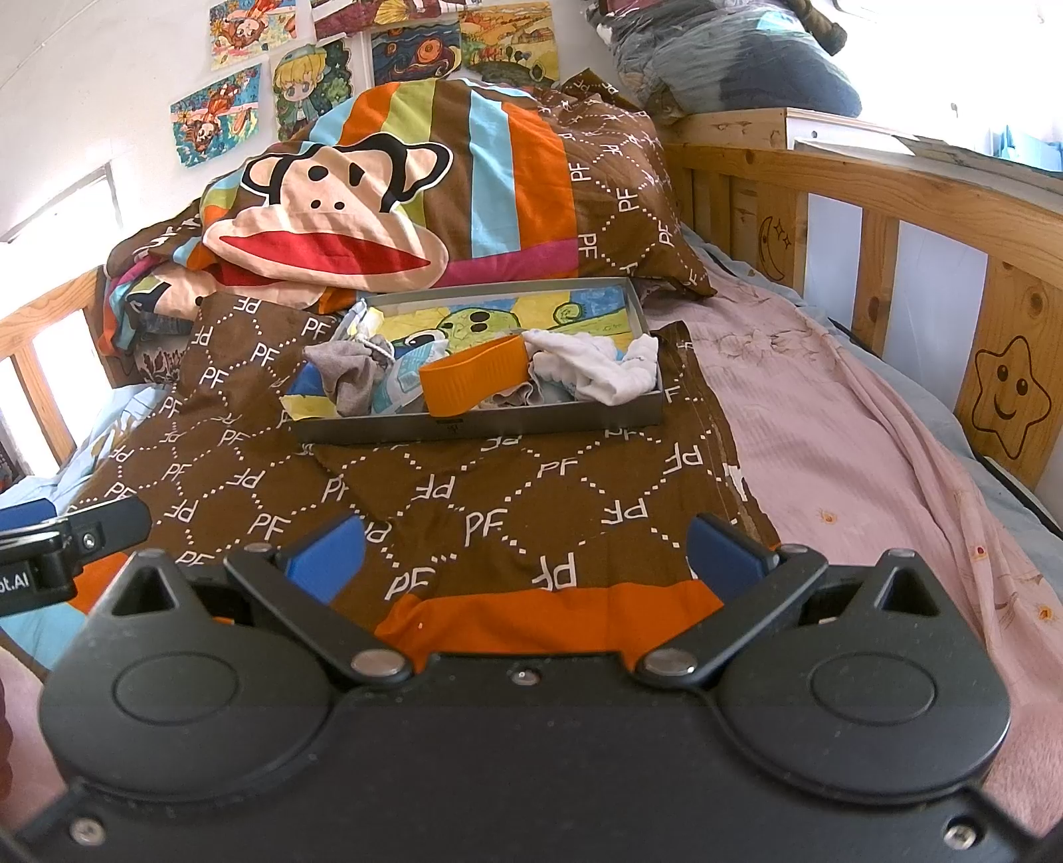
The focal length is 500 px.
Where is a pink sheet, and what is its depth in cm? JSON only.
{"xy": [843, 469], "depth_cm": 30.6}
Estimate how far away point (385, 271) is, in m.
0.608
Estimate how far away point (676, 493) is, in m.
0.334
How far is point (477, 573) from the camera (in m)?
0.291
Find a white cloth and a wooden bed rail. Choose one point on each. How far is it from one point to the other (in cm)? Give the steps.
White cloth: pixel (584, 364), depth ≈ 38.4 cm
Wooden bed rail: pixel (743, 199), depth ≈ 73.6 cm
Offset across the image ≈ 46.0 cm
Depth offset = 73.6 - 38.4 = 35.2 cm
Straight-line distance = sqrt(offset across the image^2 + depth offset^2) = sqrt(46.0^2 + 35.2^2) = 57.9 cm
